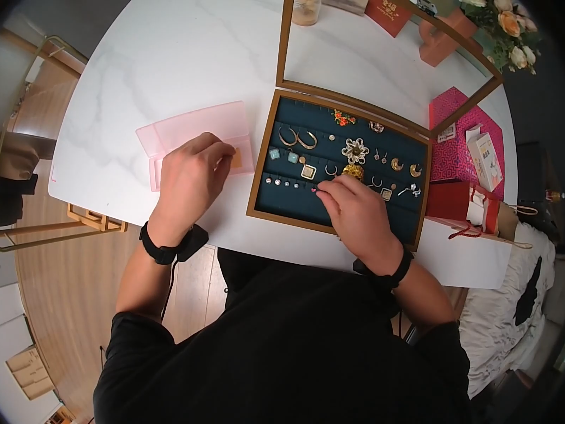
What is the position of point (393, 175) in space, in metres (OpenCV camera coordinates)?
(0.222, -0.074, 0.388)

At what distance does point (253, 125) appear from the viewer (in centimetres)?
39.1

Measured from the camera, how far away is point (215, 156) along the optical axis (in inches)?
10.12

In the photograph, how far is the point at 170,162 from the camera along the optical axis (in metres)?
0.244

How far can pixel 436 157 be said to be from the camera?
37.3 centimetres

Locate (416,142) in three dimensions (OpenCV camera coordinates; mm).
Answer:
(288, -150, 384)

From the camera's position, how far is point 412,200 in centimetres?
38.7

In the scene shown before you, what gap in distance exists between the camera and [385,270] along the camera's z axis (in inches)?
11.45

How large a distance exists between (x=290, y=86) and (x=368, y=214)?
268mm

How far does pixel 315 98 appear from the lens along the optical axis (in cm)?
37.4

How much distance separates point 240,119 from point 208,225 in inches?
8.11

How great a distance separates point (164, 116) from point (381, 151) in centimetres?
45.0

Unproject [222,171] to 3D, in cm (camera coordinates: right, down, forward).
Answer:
(-8.5, -5.8, 29.9)

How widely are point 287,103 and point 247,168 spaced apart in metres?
0.145

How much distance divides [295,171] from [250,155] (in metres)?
0.090

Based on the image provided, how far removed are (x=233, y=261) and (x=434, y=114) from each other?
0.604 metres

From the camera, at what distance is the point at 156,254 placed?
0.260 meters

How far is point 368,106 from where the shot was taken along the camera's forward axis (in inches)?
14.76
